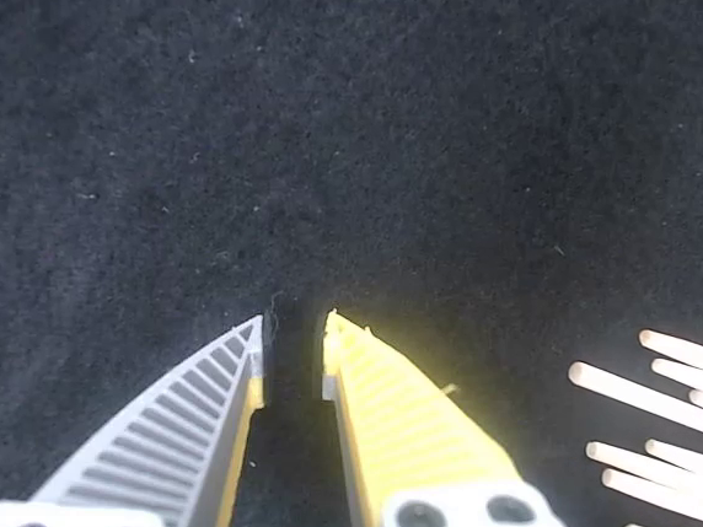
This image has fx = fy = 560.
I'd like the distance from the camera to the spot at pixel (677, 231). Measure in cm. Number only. 14.7
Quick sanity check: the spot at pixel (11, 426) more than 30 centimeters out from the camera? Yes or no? No.
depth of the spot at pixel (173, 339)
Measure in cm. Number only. 12.8
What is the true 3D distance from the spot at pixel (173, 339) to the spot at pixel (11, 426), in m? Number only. 0.040
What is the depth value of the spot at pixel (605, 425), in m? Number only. 0.149
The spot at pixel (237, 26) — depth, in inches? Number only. 4.9
